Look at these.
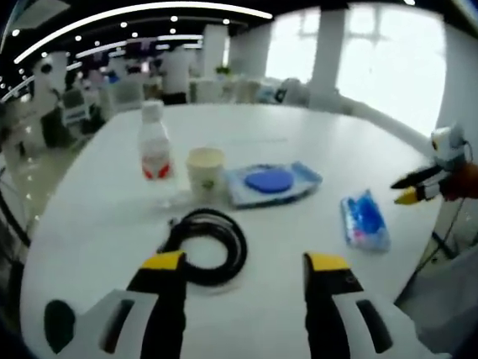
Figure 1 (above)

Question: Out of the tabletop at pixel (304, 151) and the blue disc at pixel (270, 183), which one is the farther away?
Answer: tabletop

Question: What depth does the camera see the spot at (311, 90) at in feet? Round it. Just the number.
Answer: 4

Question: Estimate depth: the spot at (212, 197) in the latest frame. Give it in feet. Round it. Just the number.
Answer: 1

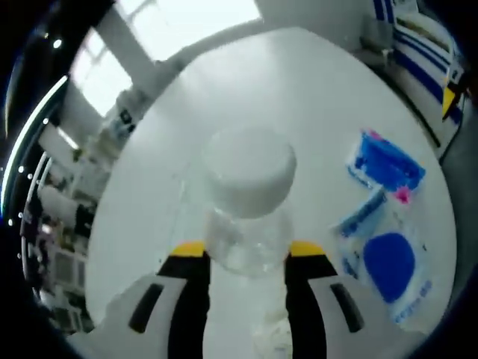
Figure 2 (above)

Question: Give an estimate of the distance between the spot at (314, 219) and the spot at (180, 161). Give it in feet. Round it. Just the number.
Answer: 1

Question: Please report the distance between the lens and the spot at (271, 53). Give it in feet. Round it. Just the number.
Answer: 2

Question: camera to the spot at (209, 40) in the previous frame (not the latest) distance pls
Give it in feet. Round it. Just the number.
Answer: 13

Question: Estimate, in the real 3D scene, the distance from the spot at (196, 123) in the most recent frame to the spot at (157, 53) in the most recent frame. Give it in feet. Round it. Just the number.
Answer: 8

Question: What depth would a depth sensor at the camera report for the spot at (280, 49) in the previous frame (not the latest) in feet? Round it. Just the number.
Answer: 11

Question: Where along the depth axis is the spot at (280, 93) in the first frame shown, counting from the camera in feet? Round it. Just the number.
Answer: 8

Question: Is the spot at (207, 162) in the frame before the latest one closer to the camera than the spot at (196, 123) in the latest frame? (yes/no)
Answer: yes

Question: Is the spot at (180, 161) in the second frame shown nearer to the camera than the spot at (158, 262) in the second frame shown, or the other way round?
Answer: spot at (158, 262) in the second frame shown

